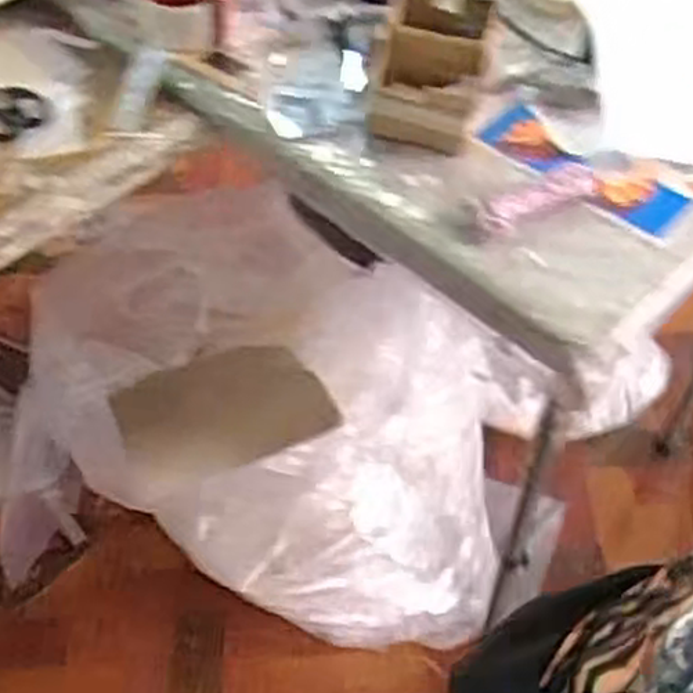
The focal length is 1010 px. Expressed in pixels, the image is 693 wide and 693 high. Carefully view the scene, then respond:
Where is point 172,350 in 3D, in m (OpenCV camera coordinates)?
(-0.219, 0.005, 1.274)

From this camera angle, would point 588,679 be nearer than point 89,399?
Yes

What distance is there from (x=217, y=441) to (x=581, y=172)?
437 millimetres

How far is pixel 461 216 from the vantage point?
2.942 feet

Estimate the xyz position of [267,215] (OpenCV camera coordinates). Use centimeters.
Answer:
(-10.0, -16.8, 129.3)

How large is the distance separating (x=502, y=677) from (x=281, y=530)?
0.596 meters

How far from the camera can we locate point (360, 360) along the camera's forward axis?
1.104m

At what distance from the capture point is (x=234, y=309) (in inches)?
52.54

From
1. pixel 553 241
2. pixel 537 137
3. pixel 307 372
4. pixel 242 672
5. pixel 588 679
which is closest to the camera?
pixel 588 679

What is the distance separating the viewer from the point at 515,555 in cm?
120.5

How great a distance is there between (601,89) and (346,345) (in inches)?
14.99

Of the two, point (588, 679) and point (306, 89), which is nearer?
point (588, 679)

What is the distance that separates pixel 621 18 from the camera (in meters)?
1.117

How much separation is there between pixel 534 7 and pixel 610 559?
0.823m

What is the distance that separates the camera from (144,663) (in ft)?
4.494

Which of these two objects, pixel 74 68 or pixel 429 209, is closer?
pixel 429 209

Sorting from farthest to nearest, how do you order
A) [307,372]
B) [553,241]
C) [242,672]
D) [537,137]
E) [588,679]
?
[242,672] > [307,372] > [537,137] > [553,241] > [588,679]

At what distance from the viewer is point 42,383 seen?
3.660 ft

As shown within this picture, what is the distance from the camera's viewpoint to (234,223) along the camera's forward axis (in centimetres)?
128.6

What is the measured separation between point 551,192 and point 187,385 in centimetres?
46.5

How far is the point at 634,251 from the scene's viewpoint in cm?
88.7

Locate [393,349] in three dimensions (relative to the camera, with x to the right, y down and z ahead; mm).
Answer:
(52, 3, 1119)

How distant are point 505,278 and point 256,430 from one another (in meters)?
0.315
